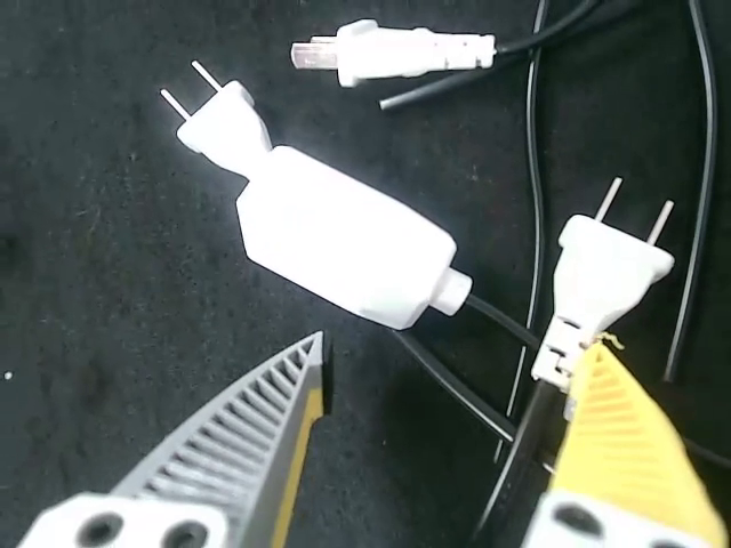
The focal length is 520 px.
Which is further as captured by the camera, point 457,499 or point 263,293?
point 263,293

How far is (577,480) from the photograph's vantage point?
0.086 meters

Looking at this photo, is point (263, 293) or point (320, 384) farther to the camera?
point (263, 293)

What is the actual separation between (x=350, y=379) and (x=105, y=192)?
103 mm

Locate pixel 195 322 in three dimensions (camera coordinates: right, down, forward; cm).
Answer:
(-4.8, 1.7, 15.8)

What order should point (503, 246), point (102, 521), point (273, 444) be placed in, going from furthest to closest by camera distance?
point (503, 246)
point (273, 444)
point (102, 521)

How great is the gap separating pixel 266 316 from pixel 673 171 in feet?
0.379

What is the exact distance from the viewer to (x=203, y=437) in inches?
3.64

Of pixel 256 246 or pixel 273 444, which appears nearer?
pixel 273 444

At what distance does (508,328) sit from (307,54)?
0.092m

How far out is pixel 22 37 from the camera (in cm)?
19.3

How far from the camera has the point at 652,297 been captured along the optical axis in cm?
12.9

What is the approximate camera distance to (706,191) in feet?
0.423

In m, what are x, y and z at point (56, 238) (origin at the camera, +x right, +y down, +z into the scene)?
(-0.100, -0.010, 0.175)

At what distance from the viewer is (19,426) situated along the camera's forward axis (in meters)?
0.168

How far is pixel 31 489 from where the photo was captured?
164 millimetres

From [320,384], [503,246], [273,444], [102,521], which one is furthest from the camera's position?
[503,246]

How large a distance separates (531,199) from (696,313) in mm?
48

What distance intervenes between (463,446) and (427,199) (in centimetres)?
6.7

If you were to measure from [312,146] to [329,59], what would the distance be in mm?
26

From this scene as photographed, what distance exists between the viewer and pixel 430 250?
121 mm

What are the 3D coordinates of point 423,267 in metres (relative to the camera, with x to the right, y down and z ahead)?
(0.016, 0.000, 0.121)

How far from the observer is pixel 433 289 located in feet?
0.400
